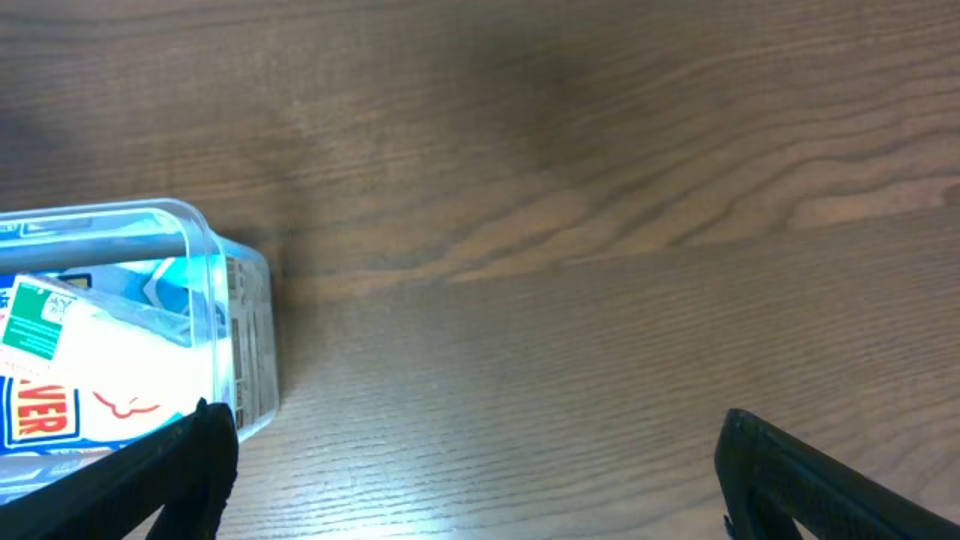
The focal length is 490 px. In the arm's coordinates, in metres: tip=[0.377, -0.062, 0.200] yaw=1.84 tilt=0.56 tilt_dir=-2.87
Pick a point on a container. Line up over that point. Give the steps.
Container: pixel (138, 249)
Going straight down, the gripper lands at: (478, 367)
Error right in the image ~ -0.190 m
Error up in the image ~ 0.067 m
Image right, in the arm's axes = (cos(yaw), sin(yaw)) = (cos(1.84), sin(1.84)) = (-0.266, 0.964)
Image up, in the arm's axes = (-sin(yaw), cos(yaw)) = (-0.964, -0.266)
Move = error right * image right + error up * image up = -0.190 * (-0.266, 0.964) + 0.067 * (-0.964, -0.266) = (-0.014, -0.201) m
New position = tip + move = (0.377, -0.062) + (-0.014, -0.201) = (0.363, -0.263) m
Length of the move = sqrt((-0.014)**2 + (-0.201)**2) = 0.201 m
Lined up to begin with (within 0.02 m)? 0.201 >= 0.02, so no
